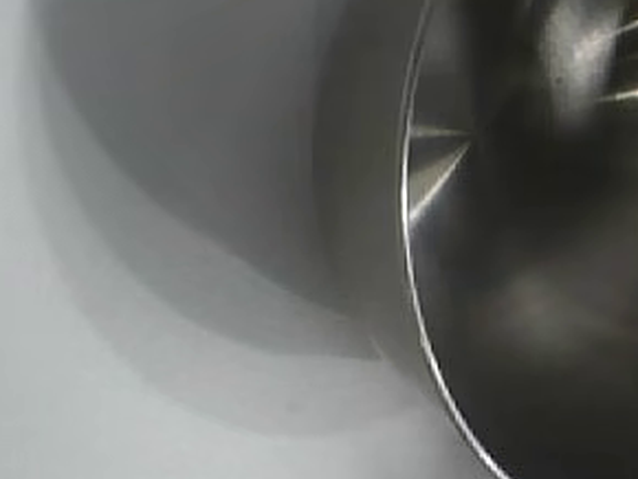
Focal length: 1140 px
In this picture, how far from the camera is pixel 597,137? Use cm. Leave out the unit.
37.6
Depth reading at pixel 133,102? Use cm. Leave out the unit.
32.1
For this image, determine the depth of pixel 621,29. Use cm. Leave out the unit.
36.8
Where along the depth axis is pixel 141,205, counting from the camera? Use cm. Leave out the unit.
32.6
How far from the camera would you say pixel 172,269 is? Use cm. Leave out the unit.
33.3
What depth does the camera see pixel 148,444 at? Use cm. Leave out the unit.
33.4
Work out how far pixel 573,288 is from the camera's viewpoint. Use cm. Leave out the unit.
36.8
